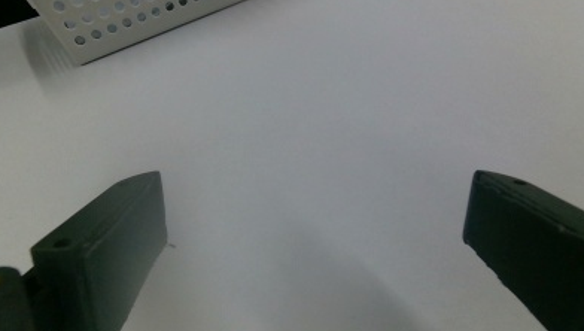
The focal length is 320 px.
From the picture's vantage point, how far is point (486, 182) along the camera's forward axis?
3.39 inches

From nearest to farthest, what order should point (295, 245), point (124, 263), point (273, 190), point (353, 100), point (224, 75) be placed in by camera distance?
1. point (124, 263)
2. point (295, 245)
3. point (273, 190)
4. point (353, 100)
5. point (224, 75)

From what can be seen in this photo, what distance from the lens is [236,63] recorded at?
275 mm

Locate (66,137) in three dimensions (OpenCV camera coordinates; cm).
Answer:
(-16.7, -2.0, 23.4)

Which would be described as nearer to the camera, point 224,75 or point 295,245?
point 295,245

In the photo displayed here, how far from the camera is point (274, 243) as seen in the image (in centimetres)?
16.0

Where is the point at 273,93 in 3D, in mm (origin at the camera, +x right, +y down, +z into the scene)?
(-14, -54, 241)

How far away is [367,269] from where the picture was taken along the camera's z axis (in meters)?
0.147

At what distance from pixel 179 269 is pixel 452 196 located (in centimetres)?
14.2

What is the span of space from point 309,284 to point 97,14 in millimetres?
297

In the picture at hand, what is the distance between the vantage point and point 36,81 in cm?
29.4

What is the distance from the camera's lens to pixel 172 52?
0.300m

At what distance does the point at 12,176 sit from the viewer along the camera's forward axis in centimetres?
21.3

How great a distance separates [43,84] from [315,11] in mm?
268

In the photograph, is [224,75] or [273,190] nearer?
[273,190]

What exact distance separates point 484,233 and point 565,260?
0.073 ft

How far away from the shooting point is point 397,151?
191mm

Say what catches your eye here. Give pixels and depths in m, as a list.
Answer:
- basket (140,12): 0.303 m
